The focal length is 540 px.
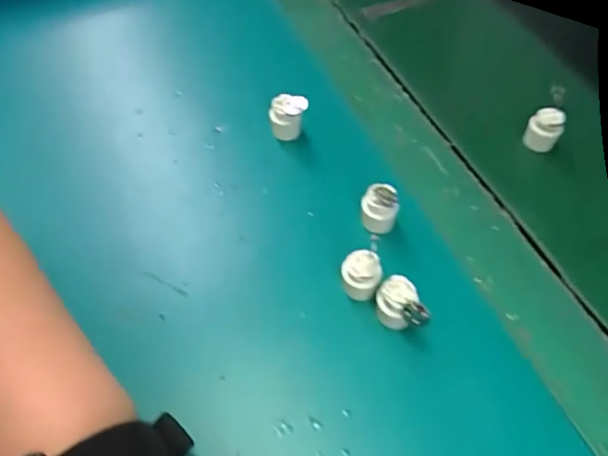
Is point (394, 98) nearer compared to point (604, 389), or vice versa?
point (604, 389)

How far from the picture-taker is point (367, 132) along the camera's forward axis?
40.7cm

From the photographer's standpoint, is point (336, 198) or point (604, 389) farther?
point (336, 198)

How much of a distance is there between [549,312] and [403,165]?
13.7 centimetres

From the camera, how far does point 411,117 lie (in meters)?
0.404

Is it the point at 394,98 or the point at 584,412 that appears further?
the point at 394,98

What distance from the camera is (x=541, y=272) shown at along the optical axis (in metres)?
0.325

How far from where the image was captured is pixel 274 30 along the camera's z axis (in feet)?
1.505

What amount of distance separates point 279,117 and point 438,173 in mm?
115

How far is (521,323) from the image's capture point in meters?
0.307

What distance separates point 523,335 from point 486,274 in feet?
0.135

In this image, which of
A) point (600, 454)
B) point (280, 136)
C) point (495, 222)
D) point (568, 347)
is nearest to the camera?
point (600, 454)

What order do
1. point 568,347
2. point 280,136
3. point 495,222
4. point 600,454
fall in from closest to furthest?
point 600,454, point 568,347, point 495,222, point 280,136

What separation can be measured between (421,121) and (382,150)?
0.125 feet

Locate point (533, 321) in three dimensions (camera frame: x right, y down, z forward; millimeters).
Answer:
(130, 53, 307)

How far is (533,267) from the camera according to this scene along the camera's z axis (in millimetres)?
326

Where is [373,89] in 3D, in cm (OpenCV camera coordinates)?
(5.4, -10.8, 42.1)

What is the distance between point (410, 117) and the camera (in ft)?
1.327

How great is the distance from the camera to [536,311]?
0.310 metres

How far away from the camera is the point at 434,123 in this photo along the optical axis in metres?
0.401

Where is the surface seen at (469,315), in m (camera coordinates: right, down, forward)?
(0.096, 0.051, 0.314)

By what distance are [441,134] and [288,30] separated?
16.6 centimetres
